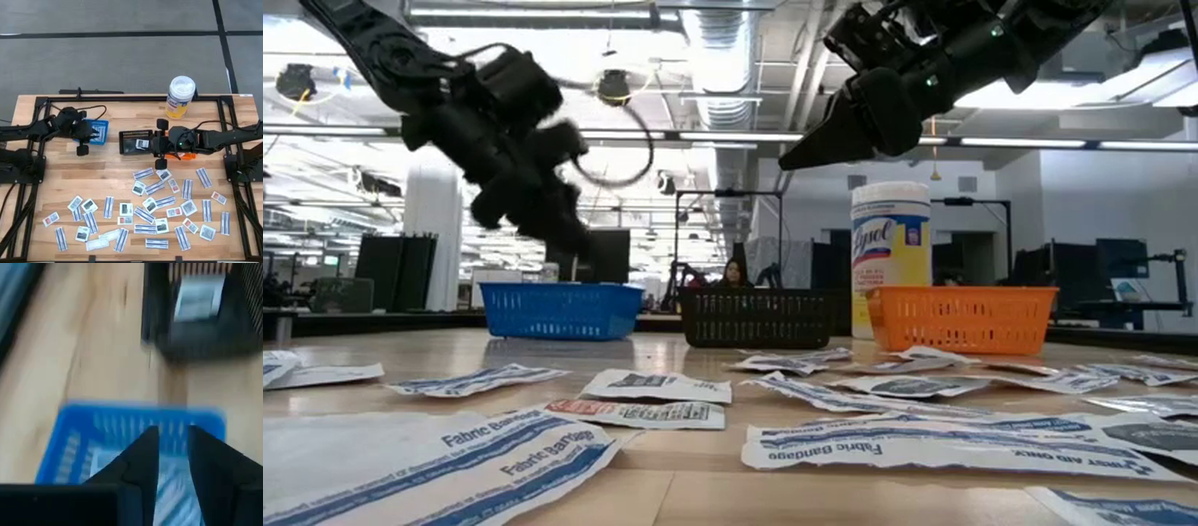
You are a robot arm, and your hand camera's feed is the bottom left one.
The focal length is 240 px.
gap fingertips the white square packet @ (199,299)	0.202 metres
range to the blue basket @ (136,412) from gripper tips	0.053 metres
